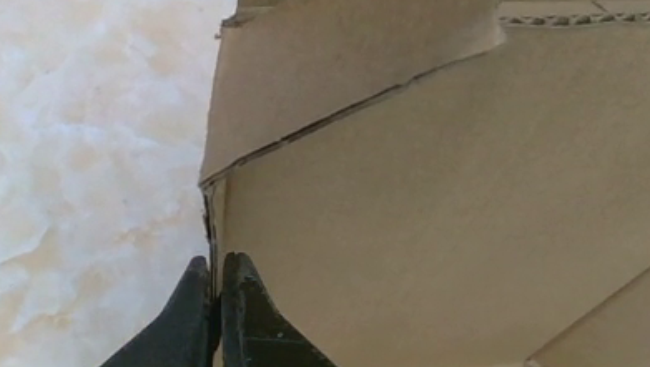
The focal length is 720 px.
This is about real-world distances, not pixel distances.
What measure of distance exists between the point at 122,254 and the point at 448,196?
0.166m

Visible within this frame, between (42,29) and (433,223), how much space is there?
0.741 feet

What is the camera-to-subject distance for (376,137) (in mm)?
143

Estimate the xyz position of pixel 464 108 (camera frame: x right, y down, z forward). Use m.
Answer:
(0.026, -0.014, 0.141)

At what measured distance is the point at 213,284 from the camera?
0.127 m

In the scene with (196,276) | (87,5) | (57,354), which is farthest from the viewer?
(87,5)

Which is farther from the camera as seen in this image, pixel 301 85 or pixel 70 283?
pixel 70 283

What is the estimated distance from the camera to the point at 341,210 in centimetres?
16.4

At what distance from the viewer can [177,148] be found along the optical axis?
31.3 centimetres

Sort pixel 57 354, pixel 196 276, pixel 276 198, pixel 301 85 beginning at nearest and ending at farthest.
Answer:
pixel 301 85, pixel 196 276, pixel 276 198, pixel 57 354

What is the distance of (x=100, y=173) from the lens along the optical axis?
300mm

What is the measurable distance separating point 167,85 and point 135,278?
0.091 meters

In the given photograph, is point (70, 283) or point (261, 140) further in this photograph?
point (70, 283)

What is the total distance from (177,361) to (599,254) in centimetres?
16.0

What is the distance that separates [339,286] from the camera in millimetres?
199

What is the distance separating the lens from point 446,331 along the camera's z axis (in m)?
0.253

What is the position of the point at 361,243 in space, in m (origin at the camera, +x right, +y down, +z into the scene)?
(0.008, 0.015, 0.181)

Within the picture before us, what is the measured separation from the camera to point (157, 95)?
32.0 cm

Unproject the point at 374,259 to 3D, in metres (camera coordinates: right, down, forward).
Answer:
(0.012, 0.020, 0.190)

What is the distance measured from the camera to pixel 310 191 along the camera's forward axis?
0.153 m

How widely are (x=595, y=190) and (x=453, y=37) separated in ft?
0.345

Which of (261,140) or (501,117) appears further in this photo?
(501,117)

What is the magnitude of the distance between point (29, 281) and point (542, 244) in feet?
0.632
